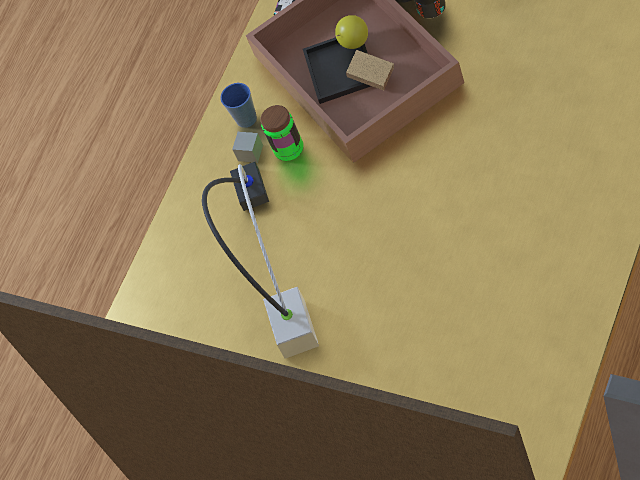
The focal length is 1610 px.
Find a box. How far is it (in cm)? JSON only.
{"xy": [370, 70], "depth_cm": 349.3}
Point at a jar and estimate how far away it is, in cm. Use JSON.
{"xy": [281, 133], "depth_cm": 339.3}
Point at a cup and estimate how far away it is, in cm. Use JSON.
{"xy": [239, 104], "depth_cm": 355.9}
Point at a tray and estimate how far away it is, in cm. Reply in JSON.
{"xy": [332, 69], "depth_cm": 357.4}
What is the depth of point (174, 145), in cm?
436.6
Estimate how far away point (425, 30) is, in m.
3.480
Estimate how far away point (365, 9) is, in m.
3.644
